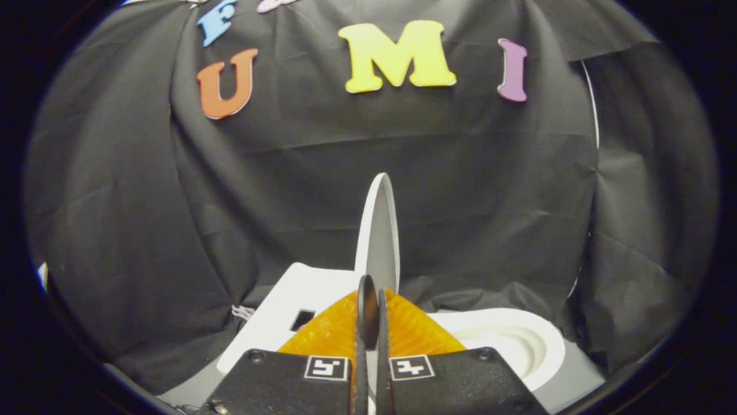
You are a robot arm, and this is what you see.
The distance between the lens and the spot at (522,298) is 971 millimeters.
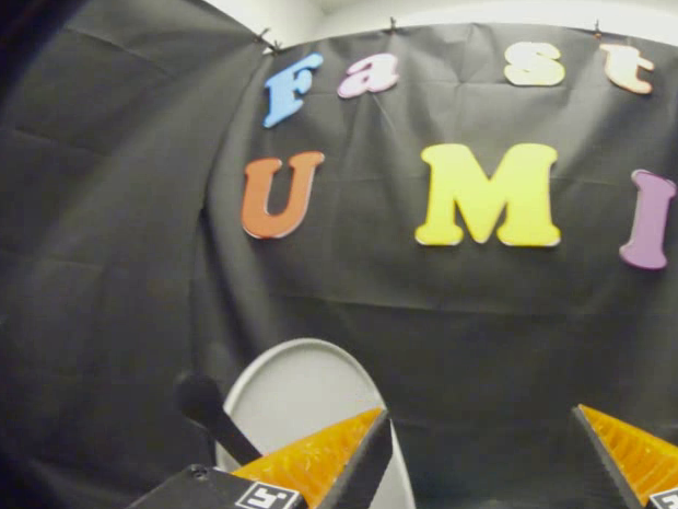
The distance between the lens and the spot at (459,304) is 904 millimeters.
